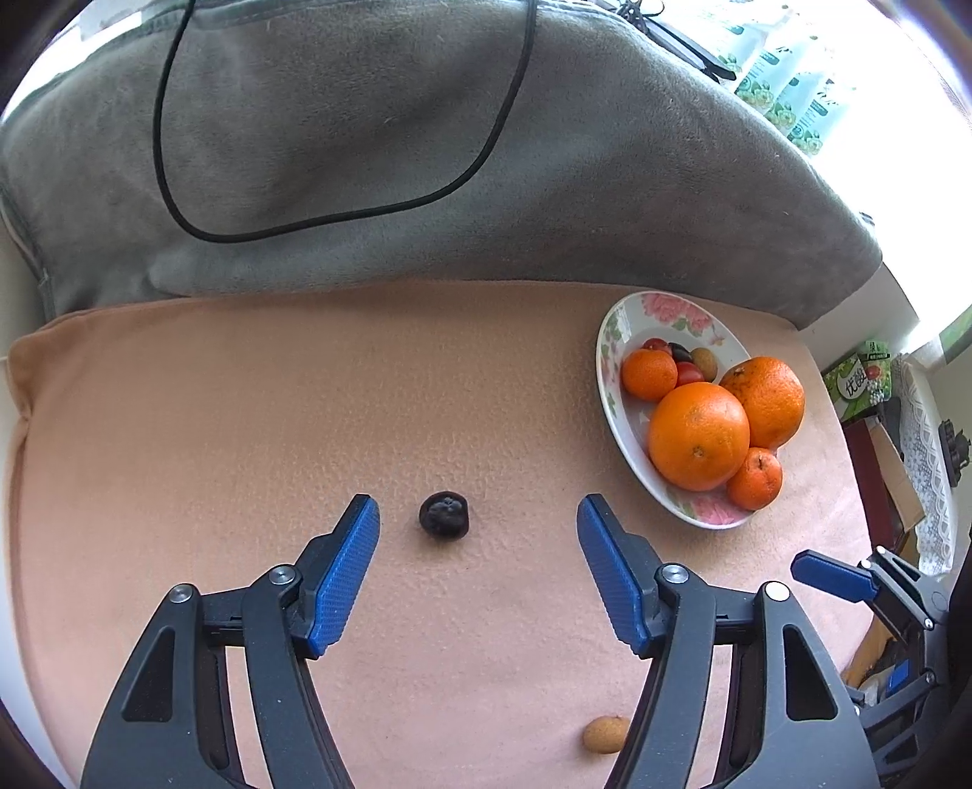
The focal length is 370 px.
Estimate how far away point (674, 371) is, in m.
0.215
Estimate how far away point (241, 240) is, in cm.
17.6
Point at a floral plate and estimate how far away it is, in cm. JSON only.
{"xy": [614, 389], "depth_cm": 22.0}
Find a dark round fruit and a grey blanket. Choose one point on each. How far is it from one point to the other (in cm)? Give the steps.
Dark round fruit: pixel (444, 513), depth ≈ 15.8 cm
Grey blanket: pixel (426, 152), depth ≈ 16.3 cm
Offset across the image ≈ 18.1 cm
Depth offset = 16.3 - 15.8 = 0.5 cm
Distance = sqrt(offset across the image^2 + depth offset^2) = sqrt(18.1^2 + 0.5^2) = 18.1 cm
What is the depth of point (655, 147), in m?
0.148
